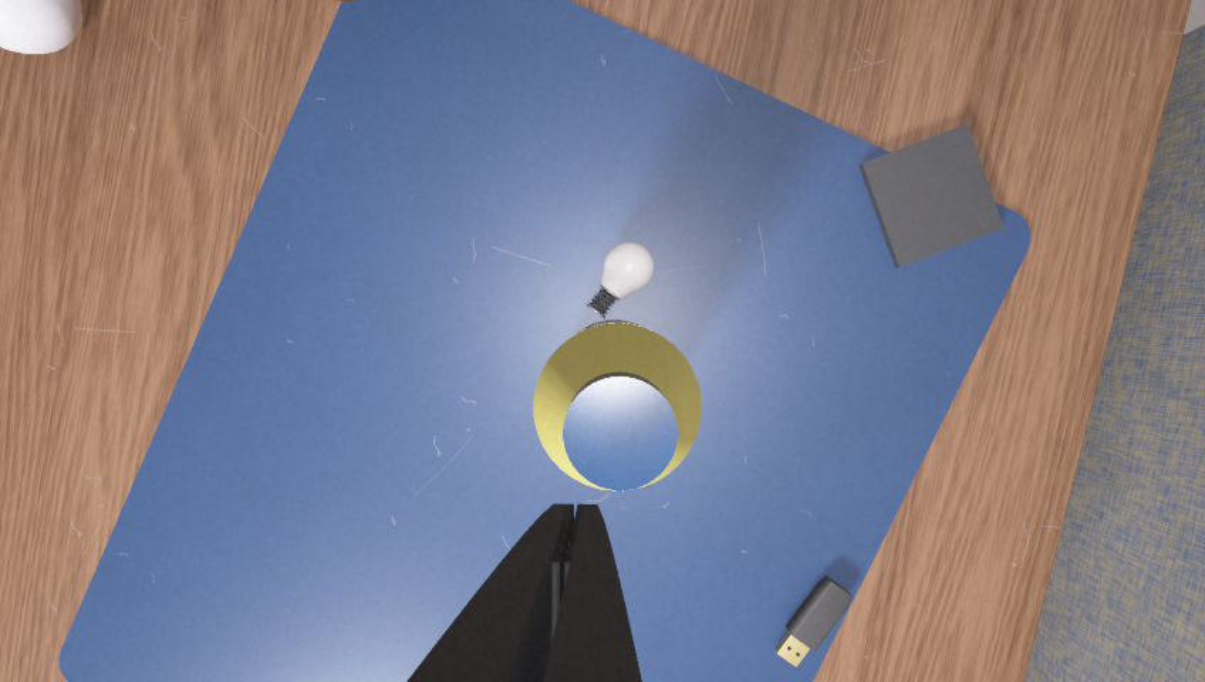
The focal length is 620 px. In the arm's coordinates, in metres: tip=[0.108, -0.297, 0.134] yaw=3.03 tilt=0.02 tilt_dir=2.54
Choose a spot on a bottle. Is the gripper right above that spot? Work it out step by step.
Bottle: at (617, 407)
Where the gripper would land: (583, 477)
Error right in the picture: about 0.010 m
Error up in the picture: about 0.029 m
Picture right, in the arm's axes = (cos(yaw), sin(yaw)) = (cos(3.03), sin(3.03)) = (-0.994, 0.111)
Picture up, in the arm's axes = (-sin(yaw), cos(yaw)) = (-0.111, -0.994)
Move = error right * picture right + error up * picture up = 0.010 * (-0.994, 0.111) + 0.029 * (-0.111, -0.994) = (-0.013, -0.028) m
Goal = tip + move = (0.108, -0.297) + (-0.013, -0.028) = (0.095, -0.325) m
Length of the move = sqrt((-0.013)^2 + (-0.028)^2) = 0.031 m
Lined up (within 0.02 m)? 0.031 >= 0.02, so no
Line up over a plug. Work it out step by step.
Plug: at (813, 620)
Where the gripper would land: (583, 477)
Error right in the picture: about 0.108 m
Error up in the picture: about -0.096 m
Picture right, in the arm's axes = (cos(yaw), sin(yaw)) = (cos(3.03), sin(3.03)) = (-0.994, 0.111)
Picture up, in the arm's axes = (-sin(yaw), cos(yaw)) = (-0.111, -0.994)
Move = error right * picture right + error up * picture up = 0.108 * (-0.994, 0.111) + (-0.096) * (-0.111, -0.994) = (-0.097, 0.107) m
Goal = tip + move = (0.108, -0.297) + (-0.097, 0.107) = (0.011, -0.190) m
Length of the move = sqrt((-0.097)^2 + 0.107^2) = 0.144 m
Lined up before moving (within 0.02 m)? 0.144 >= 0.02, so no
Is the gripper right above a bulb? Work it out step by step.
Bulb: at (623, 274)
Where the gripper would land: (583, 477)
Error right in the picture: about 0.014 m
Error up in the picture: about 0.070 m
Picture right, in the arm's axes = (cos(yaw), sin(yaw)) = (cos(3.03), sin(3.03)) = (-0.994, 0.111)
Picture up, in the arm's axes = (-sin(yaw), cos(yaw)) = (-0.111, -0.994)
Move = error right * picture right + error up * picture up = 0.014 * (-0.994, 0.111) + 0.070 * (-0.111, -0.994) = (-0.022, -0.068) m
Goal = tip + move = (0.108, -0.297) + (-0.022, -0.068) = (0.086, -0.365) m
Length of the move = sqrt((-0.022)^2 + (-0.068)^2) = 0.071 m
Lined up (within 0.02 m)? 0.071 >= 0.02, so no
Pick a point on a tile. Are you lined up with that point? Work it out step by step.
Tile: at (931, 196)
Where the gripper would land: (583, 477)
Error right in the picture: about 0.161 m
Error up in the picture: about 0.110 m
Picture right, in the arm's axes = (cos(yaw), sin(yaw)) = (cos(3.03), sin(3.03)) = (-0.994, 0.111)
Picture up, in the arm's axes = (-sin(yaw), cos(yaw)) = (-0.111, -0.994)
Move = error right * picture right + error up * picture up = 0.161 * (-0.994, 0.111) + 0.110 * (-0.111, -0.994) = (-0.172, -0.091) m
Goal = tip + move = (0.108, -0.297) + (-0.172, -0.091) = (-0.064, -0.388) m
Length of the move = sqrt((-0.172)^2 + (-0.091)^2) = 0.195 m
Lined up (within 0.02 m)? 0.195 >= 0.02, so no
